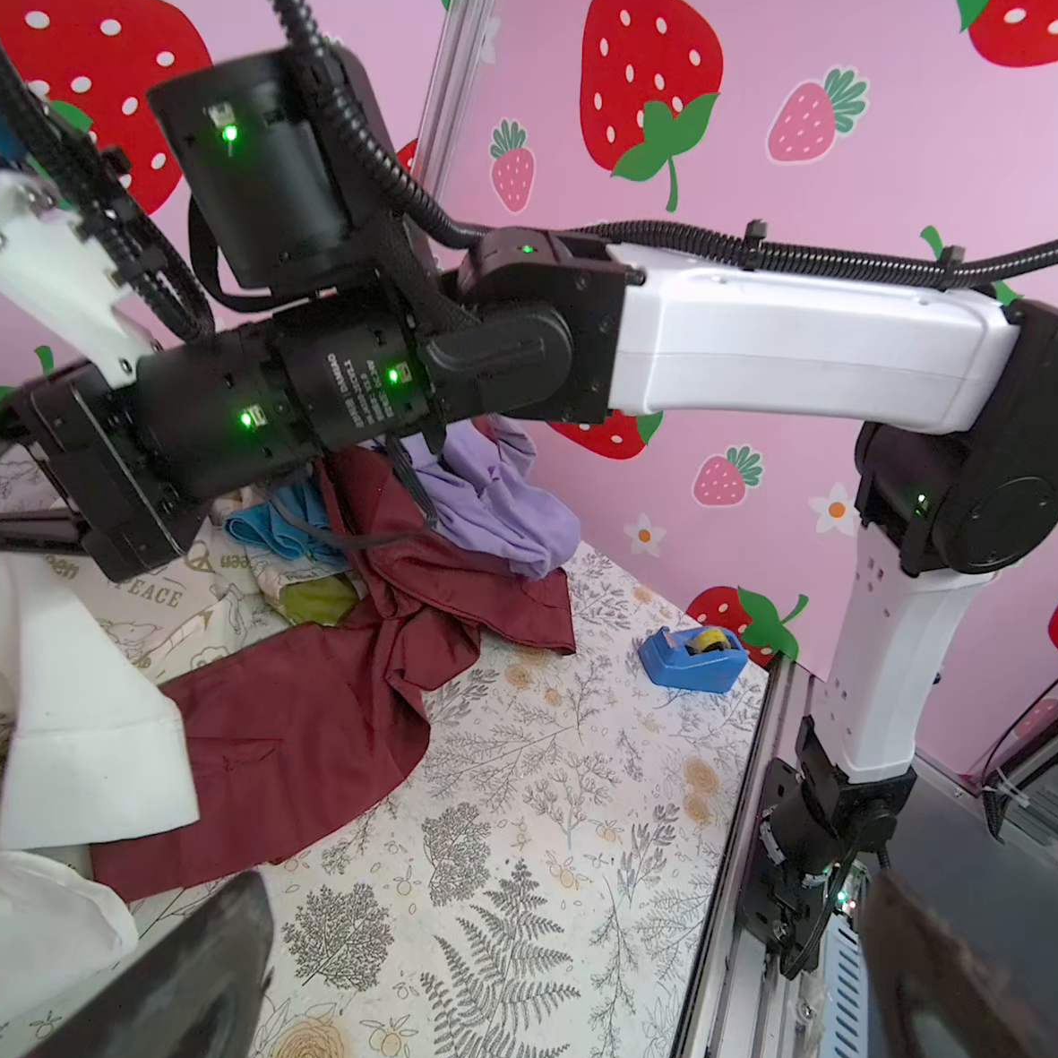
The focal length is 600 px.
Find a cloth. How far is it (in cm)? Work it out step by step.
Location: (305, 724)
Endpoints: (269, 639), (381, 798)
Size in pixels = sqrt((381 - 269)^2 + (798 - 639)^2) = 194 px
True size: about 14.0 cm
Depth = focal length * true size / size in pixels = 600 * 14.0 / 194 = 43.3 cm
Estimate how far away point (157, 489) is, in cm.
20.2
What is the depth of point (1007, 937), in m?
0.580
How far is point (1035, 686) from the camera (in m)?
0.682
